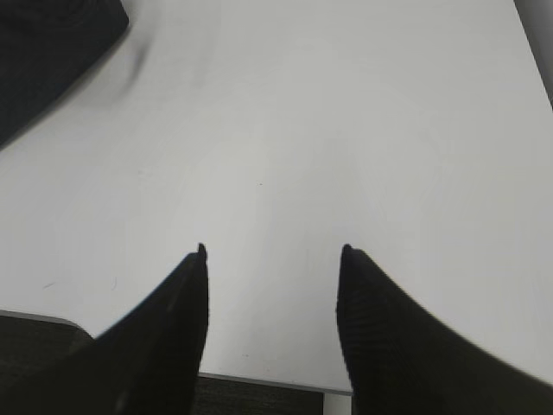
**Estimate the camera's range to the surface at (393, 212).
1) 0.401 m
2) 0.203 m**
1

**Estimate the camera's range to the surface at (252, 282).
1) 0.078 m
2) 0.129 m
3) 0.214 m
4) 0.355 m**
4

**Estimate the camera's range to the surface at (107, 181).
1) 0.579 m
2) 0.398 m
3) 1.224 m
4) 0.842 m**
2

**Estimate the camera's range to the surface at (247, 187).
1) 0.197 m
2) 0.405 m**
2

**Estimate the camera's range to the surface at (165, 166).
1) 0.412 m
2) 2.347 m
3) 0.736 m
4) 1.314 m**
1

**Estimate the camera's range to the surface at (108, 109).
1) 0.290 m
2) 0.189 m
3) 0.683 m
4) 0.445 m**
4

